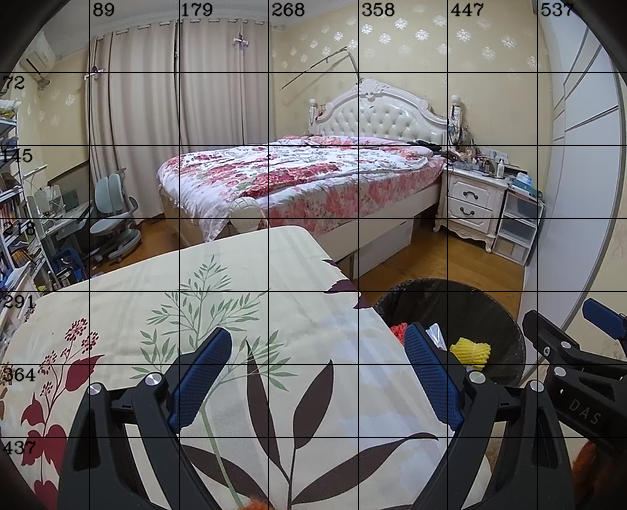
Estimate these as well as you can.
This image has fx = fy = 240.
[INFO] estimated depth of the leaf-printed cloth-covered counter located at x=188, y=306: 0.282 m
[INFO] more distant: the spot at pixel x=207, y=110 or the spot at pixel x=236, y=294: the spot at pixel x=207, y=110
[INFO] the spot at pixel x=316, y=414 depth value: 0.171 m
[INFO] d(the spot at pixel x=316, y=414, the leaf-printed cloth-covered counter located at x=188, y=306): 0.212 m
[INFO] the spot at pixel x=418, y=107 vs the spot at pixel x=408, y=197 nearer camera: the spot at pixel x=408, y=197
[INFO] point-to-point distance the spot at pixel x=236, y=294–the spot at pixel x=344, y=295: 0.140 m
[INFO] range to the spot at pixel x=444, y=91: 1.510 m
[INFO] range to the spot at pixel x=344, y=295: 0.300 m
